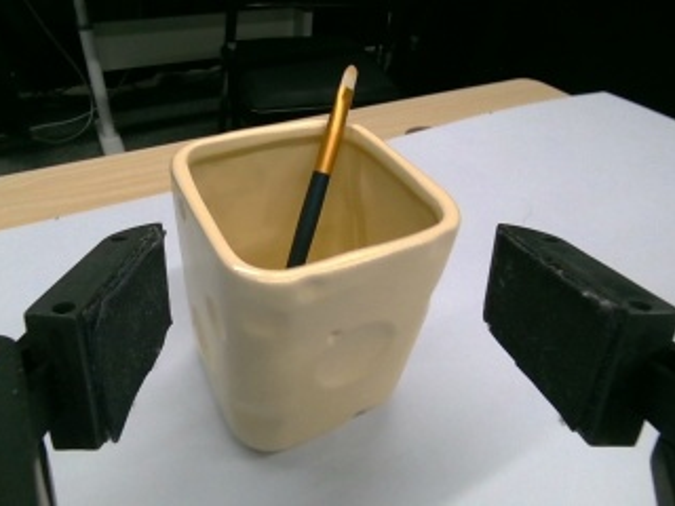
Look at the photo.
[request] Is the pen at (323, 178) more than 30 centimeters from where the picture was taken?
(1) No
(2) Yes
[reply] 1
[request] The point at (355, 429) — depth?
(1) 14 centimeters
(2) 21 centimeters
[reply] 2
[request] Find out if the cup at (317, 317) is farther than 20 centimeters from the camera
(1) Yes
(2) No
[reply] 2
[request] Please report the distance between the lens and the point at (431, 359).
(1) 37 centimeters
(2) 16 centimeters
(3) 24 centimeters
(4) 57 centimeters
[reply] 3
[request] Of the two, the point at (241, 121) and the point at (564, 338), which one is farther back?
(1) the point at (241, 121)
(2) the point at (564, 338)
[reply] 1
